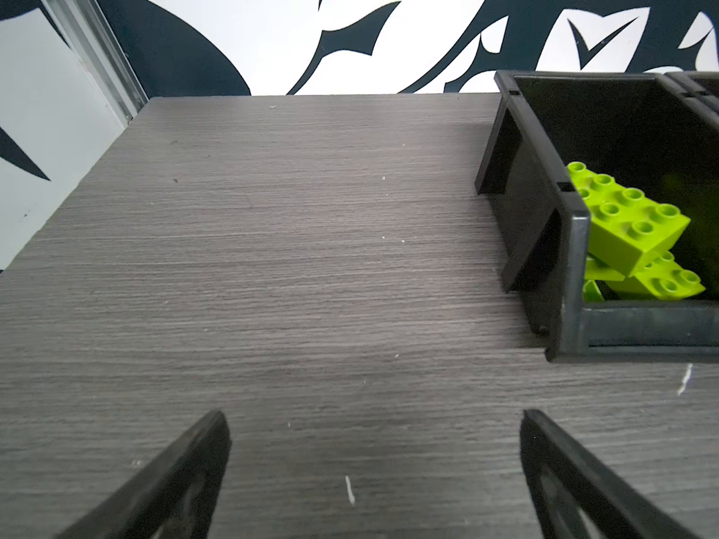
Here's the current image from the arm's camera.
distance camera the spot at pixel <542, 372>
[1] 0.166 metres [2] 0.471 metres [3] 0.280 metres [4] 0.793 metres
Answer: [1]
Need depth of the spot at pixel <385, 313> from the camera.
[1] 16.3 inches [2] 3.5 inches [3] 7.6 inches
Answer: [3]
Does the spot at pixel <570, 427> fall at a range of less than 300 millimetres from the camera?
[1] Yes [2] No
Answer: [1]
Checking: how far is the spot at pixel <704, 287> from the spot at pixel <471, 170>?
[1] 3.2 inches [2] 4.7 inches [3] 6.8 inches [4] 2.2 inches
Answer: [3]
